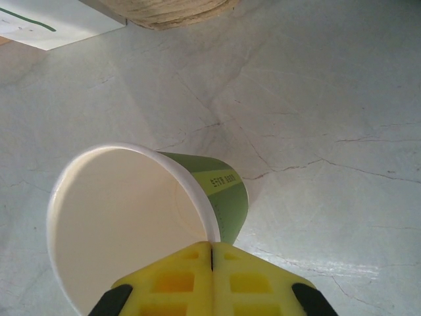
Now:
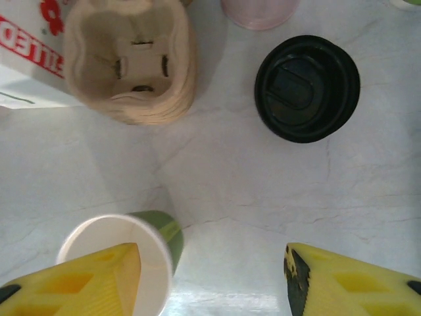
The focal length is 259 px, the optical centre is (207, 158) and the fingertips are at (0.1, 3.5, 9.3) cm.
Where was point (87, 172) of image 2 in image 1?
[127, 114]
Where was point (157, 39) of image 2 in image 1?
out of view
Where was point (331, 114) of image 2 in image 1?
out of view
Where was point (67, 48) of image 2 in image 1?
out of view
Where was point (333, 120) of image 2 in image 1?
out of view
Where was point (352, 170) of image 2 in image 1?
out of view
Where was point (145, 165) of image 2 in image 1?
[195, 96]
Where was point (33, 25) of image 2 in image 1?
out of view
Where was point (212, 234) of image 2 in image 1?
[298, 187]
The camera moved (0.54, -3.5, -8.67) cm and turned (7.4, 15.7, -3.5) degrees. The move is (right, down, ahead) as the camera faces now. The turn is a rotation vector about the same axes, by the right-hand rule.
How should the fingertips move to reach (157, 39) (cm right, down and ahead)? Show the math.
Same point in image 1: out of view, so can't triangulate
Depth by eye ≈ 24.5 cm
Right of the camera = (x - centre x) * depth / focal length = (157 - 207) * 24.5 / 259 = -4.7 cm
Down from the camera = (y - centre y) * depth / focal length = (39 - 158) * 24.5 / 259 = -11.3 cm
From the fingertips = (right, down, depth) - fingertips = (-4.7, -11.3, 24.5) - (0.1, 3.5, 9.3) = (-4.8, -14.8, 15.2) cm
Between the fingers? no
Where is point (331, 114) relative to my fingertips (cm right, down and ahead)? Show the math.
Same point in image 1: out of view, so can't triangulate
Depth by eye ≈ 24.2 cm
Right of the camera = (x - centre x) * depth / focal length = (331 - 207) * 24.2 / 259 = 11.6 cm
Down from the camera = (y - centre y) * depth / focal length = (114 - 158) * 24.2 / 259 = -4.1 cm
From the fingertips = (right, down, depth) - fingertips = (11.6, -4.1, 24.2) - (0.1, 3.5, 9.3) = (11.5, -7.6, 14.9) cm
Between the fingers? no
